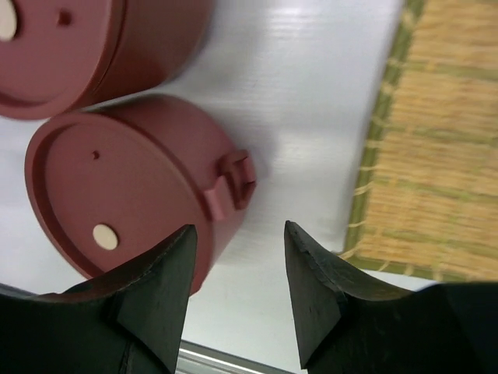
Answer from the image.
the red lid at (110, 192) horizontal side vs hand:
left
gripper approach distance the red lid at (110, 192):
50 mm
